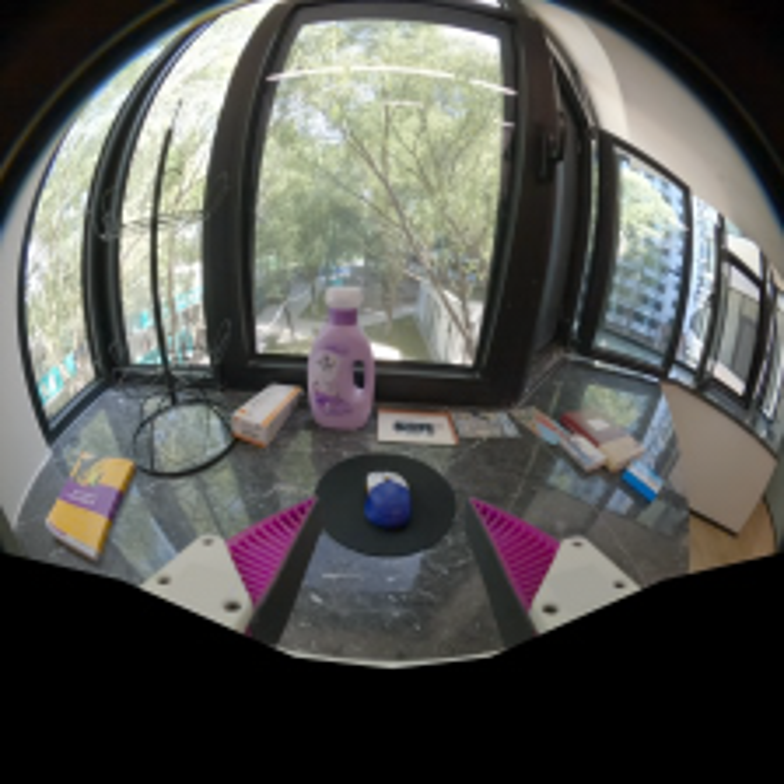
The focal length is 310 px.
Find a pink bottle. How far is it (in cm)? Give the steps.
Pixel: (341, 341)
Edges: (309, 358), (372, 358)
Apparent span = 372 - 309 = 63 px
Actual span ~ 11.6 cm
Depth = focal length * actual span / apparent span = 310 * 11.6 / 63 = 57.1 cm
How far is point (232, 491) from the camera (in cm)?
42.1
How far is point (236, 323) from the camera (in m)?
0.60
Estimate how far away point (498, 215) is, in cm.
55.2
